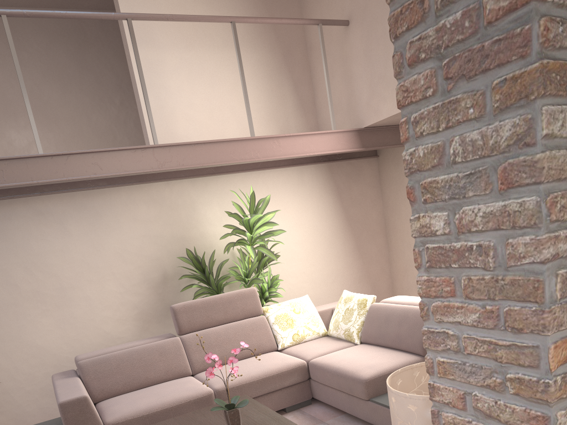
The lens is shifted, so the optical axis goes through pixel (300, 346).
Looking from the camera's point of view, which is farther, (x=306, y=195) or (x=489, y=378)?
(x=306, y=195)

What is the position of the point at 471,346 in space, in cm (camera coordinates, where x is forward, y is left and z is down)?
(124, -42, 0)

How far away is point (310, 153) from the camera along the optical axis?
4739 mm

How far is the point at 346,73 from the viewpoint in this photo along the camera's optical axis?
16.4ft

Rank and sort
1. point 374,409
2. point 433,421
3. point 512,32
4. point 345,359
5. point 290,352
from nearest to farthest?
point 512,32 → point 433,421 → point 374,409 → point 345,359 → point 290,352

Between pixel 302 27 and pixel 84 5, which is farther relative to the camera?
pixel 84 5

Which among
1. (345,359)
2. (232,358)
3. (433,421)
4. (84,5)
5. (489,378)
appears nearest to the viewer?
(489,378)

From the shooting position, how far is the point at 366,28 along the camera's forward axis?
4587 mm

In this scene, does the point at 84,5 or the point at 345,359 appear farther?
the point at 84,5

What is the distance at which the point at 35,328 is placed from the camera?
14.8ft

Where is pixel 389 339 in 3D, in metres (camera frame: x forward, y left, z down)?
(3.84, -0.68, -0.05)

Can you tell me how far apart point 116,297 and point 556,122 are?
4441 mm

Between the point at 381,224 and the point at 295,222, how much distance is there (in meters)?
1.17

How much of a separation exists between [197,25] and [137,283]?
2.59 meters

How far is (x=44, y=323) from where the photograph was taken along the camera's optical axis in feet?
14.9

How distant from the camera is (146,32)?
185 inches

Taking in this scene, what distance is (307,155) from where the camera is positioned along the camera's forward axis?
15.5 feet

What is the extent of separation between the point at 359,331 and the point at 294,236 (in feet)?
6.12

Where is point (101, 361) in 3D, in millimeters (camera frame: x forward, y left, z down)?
(3855, 1528, 112)

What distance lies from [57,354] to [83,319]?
404 millimetres

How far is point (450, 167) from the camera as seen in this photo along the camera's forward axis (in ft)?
3.81

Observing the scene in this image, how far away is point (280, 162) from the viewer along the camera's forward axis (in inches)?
212

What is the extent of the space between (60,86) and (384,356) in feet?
17.0
